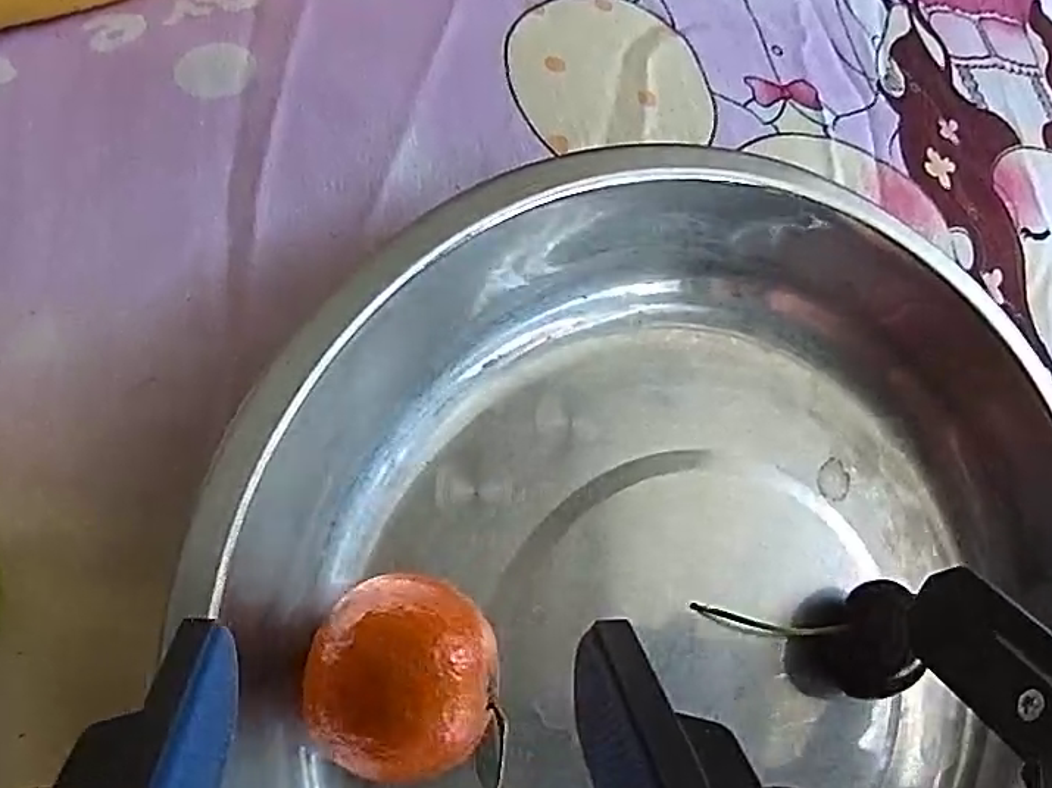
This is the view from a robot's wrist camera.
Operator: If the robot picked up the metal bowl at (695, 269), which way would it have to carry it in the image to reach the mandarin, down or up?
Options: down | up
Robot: down
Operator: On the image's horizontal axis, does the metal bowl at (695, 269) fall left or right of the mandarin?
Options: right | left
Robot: right
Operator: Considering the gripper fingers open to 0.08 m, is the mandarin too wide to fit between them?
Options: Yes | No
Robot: No
